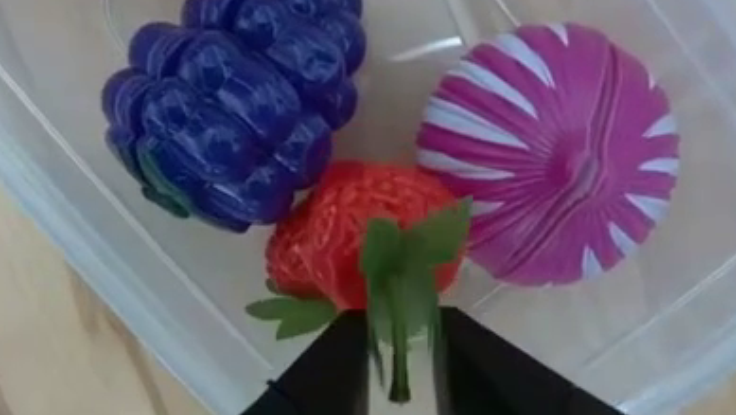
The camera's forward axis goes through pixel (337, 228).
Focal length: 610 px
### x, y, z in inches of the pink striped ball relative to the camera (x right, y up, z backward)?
1.6, 0.6, -4.4

